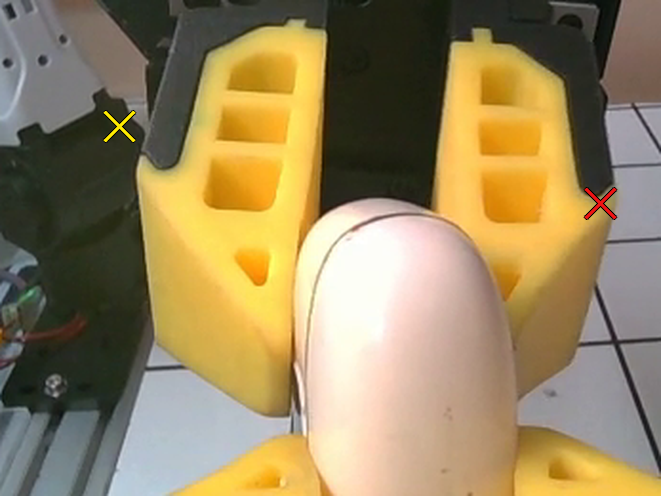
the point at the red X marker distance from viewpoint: 11 cm
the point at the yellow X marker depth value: 47 cm
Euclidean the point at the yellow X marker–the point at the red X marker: 40 cm
